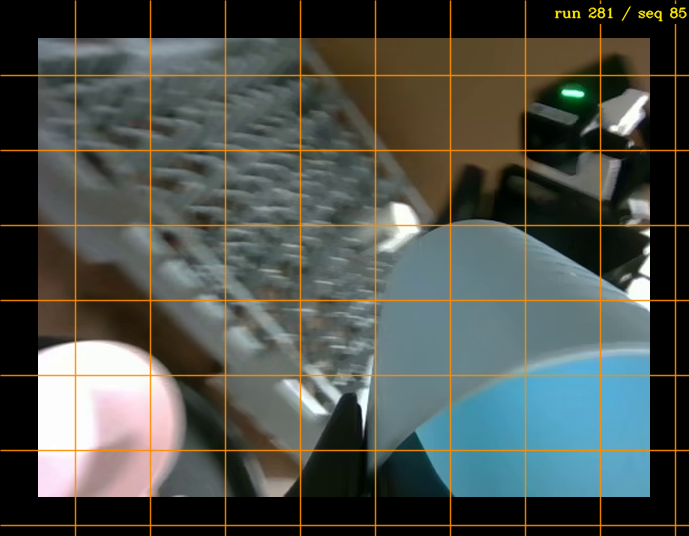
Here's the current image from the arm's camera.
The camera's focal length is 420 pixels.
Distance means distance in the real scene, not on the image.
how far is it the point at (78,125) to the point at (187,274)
approximately 14.6 cm
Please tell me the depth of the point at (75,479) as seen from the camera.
approximately 30.3 cm
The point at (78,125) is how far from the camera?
approximately 34.6 cm
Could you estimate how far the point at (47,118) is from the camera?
approximately 33.7 cm
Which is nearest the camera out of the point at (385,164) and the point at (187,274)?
the point at (187,274)
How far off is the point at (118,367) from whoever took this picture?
approximately 32.0 cm
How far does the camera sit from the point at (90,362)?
approximately 30.9 cm
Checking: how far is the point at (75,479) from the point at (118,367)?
approximately 8.0 cm
